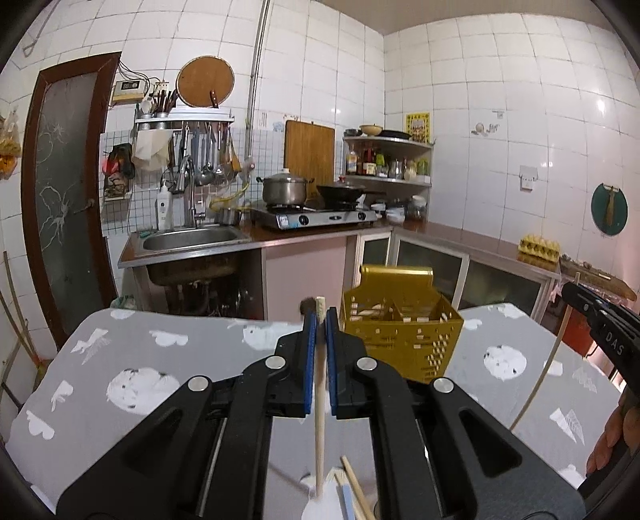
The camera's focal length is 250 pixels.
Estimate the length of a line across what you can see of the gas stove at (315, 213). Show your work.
Actual span: about 76.4 cm
Endpoints: (250, 216), (374, 212)
Apparent span = sqrt((374 - 250)^2 + (216 - 212)^2) = 124 px
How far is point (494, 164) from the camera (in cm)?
139.6
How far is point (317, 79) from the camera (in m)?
1.568
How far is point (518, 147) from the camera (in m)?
1.203
